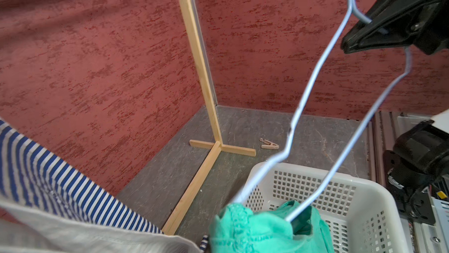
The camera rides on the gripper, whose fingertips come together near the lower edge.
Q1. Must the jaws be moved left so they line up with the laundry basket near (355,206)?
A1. No

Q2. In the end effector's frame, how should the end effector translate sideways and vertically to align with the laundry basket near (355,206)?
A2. The in-plane displacement from the gripper axis to the laundry basket near (355,206) amounts to 277 mm to the right and 175 mm down.

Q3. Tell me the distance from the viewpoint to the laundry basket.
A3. The depth at the laundry basket is 356 mm.

